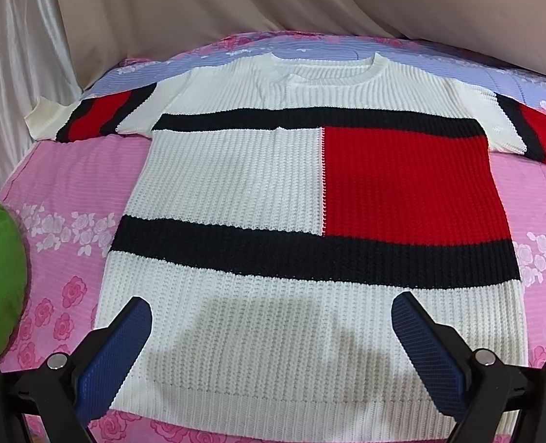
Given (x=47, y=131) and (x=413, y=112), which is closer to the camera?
(x=413, y=112)

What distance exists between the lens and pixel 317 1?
1.625ft

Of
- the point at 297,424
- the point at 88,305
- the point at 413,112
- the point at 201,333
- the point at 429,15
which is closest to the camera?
the point at 297,424

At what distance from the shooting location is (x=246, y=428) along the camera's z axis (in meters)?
0.180

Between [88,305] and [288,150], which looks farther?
[288,150]

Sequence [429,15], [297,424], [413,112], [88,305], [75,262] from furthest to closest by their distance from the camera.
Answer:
[429,15] > [413,112] > [75,262] > [88,305] > [297,424]

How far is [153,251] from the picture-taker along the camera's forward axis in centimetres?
27.1

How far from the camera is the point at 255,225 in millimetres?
276

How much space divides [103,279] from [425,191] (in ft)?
1.112

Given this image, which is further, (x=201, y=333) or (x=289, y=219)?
(x=289, y=219)

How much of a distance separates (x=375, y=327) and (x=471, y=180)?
0.202m

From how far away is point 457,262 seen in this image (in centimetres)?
23.1

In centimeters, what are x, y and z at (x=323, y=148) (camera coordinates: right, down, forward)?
(5.7, -8.2, 32.5)

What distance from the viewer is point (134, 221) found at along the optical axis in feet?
0.963

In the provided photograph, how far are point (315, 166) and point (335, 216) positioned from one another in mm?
68

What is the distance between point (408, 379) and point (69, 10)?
823mm

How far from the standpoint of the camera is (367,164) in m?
0.306

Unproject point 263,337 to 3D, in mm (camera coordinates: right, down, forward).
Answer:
(-8, 90, 219)

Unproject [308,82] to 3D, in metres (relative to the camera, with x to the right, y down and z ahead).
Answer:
(0.054, -0.206, 0.408)

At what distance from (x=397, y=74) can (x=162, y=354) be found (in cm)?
48.7

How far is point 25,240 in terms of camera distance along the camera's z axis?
316 millimetres

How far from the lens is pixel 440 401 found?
0.066 m

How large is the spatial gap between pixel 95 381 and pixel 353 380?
0.183m
